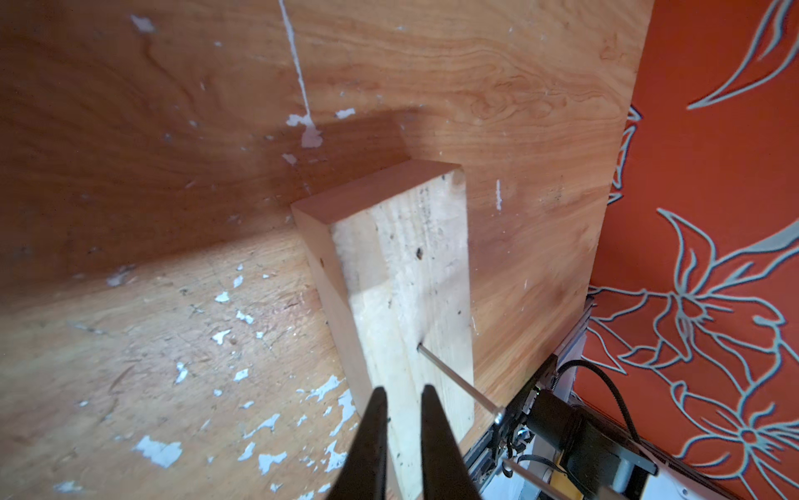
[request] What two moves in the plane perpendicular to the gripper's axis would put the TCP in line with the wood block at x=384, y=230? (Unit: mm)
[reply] left: 8 mm and up: 40 mm
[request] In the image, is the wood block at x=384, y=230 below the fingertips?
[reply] no
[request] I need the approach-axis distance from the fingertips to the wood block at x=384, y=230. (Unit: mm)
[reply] 44 mm
